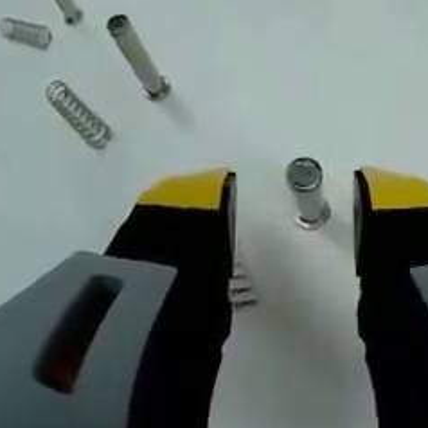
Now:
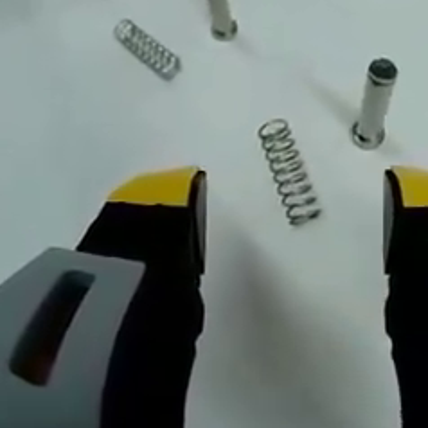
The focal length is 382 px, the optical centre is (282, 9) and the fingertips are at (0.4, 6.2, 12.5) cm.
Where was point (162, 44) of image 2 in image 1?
[91, 110]
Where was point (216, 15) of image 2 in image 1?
[143, 77]
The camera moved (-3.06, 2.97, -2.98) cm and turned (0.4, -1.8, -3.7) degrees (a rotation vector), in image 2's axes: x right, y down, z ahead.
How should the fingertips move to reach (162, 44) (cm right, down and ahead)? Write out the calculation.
Match in image 1: (91, 110)
Lens distortion: too large to triangulate
Estimated depth ≈ 23.6 cm
Right of the camera ≈ -7.7 cm
Down from the camera ≈ 2.2 cm
From the fingertips = (right, down, depth) - fingertips = (-7.7, 2.2, 23.6) - (0.4, 6.2, 12.5) = (-8.1, -4.0, 11.1) cm
Between the fingers? no
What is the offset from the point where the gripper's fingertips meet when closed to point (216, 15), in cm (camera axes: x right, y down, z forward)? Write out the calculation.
Match in image 1: (143, 77)
Lens distortion: too large to triangulate
Estimated depth ≈ 22.4 cm
Right of the camera = (x - centre x) * depth / focal length = (216 - 282) * 22.4 / 382 = -3.9 cm
Down from the camera = (y - centre y) * depth / focal length = (15 - 9) * 22.4 / 382 = 0.4 cm
From the fingertips = (right, down, depth) - fingertips = (-3.9, 0.4, 22.4) - (0.4, 6.2, 12.5) = (-4.3, -5.8, 9.9) cm
Between the fingers? no
